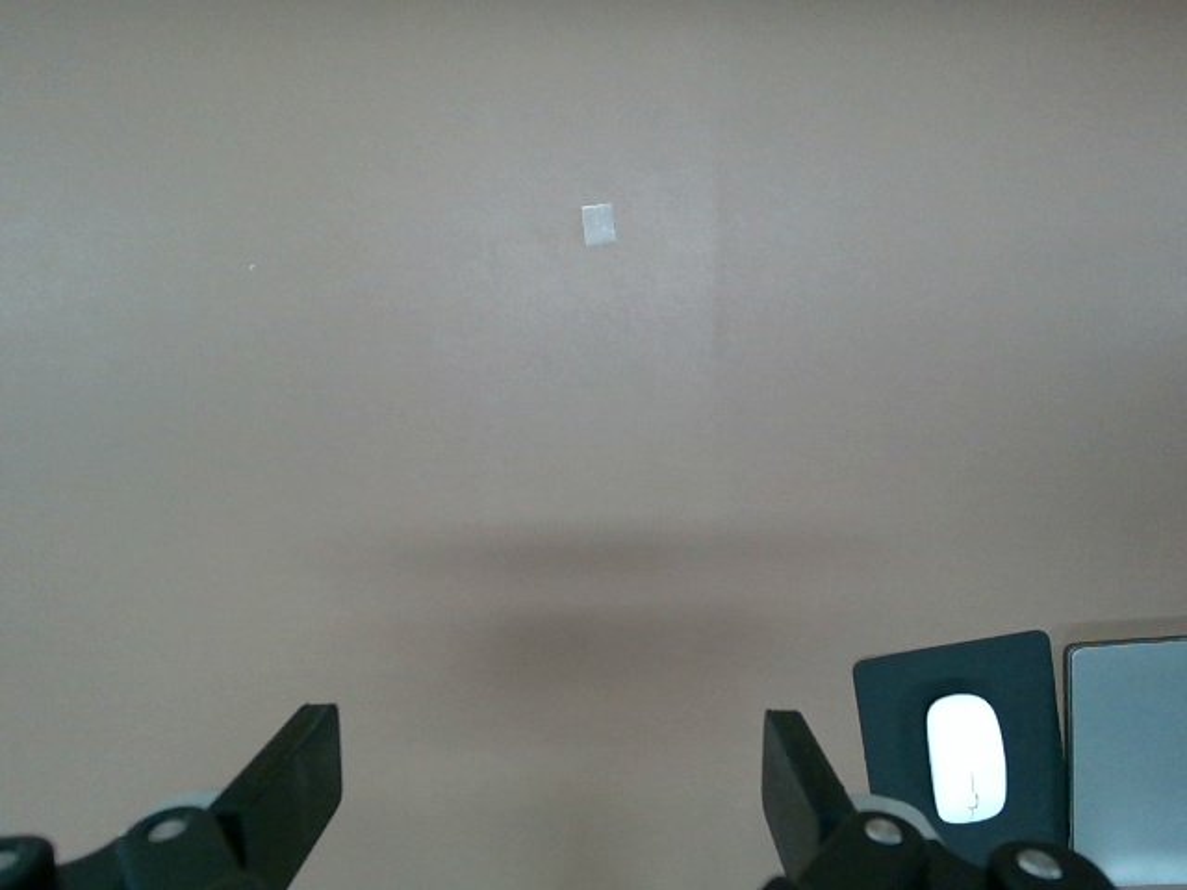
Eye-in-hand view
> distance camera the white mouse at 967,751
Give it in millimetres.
Its depth is about 574 millimetres.
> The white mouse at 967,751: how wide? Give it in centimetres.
About 5.8 centimetres.
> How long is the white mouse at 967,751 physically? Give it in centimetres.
I make the white mouse at 967,751 about 10.5 centimetres.
